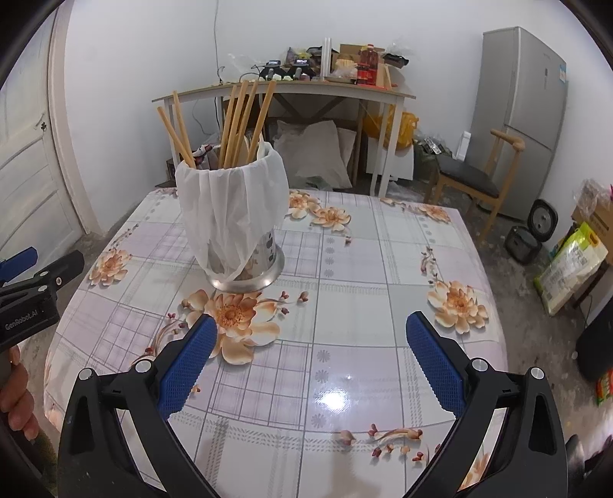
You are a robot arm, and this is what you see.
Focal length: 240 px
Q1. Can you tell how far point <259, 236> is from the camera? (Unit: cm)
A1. 23.7

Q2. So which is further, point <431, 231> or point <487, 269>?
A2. point <487, 269>

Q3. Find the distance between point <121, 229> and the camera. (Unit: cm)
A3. 39.4

